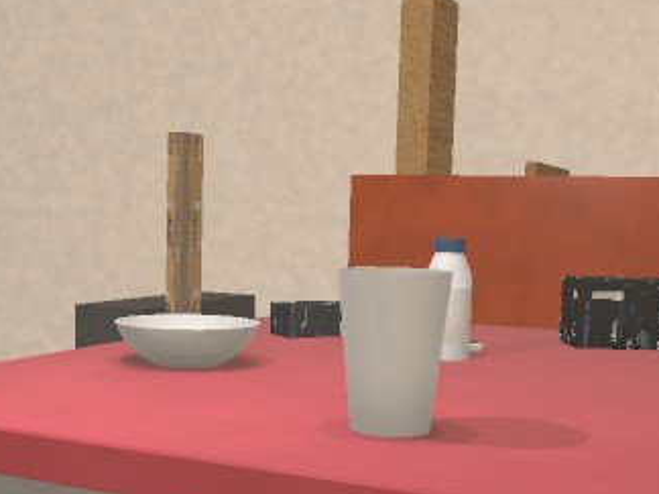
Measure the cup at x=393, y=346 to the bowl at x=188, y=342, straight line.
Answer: approximately 27.2 centimeters
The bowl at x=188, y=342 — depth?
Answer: approximately 82.2 centimeters
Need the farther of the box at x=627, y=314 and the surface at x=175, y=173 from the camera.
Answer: the surface at x=175, y=173
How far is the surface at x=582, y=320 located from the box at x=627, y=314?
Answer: approximately 4.8 centimeters
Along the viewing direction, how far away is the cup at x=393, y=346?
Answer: approximately 60.0 centimeters
